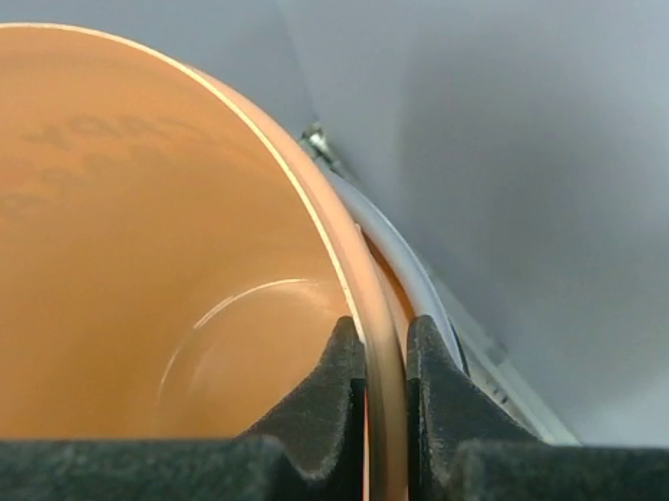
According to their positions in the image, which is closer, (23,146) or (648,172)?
(23,146)

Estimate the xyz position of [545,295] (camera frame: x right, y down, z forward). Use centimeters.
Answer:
(15.5, 3.3, 44.5)

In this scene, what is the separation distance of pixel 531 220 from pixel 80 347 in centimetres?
27.2

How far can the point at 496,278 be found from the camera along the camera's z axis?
50.8cm

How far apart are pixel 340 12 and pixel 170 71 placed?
314mm

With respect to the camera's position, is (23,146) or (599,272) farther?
(599,272)

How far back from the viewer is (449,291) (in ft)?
2.07

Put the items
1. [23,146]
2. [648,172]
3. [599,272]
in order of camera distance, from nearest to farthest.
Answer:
[23,146] < [648,172] < [599,272]

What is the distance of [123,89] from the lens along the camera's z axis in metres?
0.20

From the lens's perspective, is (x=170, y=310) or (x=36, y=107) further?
(x=170, y=310)

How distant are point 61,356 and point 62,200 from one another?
7.0 cm

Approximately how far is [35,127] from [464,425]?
0.19m

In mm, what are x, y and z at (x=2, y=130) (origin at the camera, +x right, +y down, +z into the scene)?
(-110, -40, 218)

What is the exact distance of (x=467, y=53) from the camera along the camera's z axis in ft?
1.10

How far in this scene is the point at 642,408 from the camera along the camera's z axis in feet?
1.35

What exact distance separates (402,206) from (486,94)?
26.4 centimetres

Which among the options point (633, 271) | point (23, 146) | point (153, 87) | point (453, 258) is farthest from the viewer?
point (453, 258)

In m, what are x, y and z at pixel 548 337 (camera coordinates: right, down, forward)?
(0.173, 0.070, 0.487)

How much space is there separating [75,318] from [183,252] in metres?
0.06

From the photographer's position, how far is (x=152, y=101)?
20.1 cm

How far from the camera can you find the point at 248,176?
0.22 m

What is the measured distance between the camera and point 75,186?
242 millimetres

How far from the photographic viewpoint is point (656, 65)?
8.77 inches
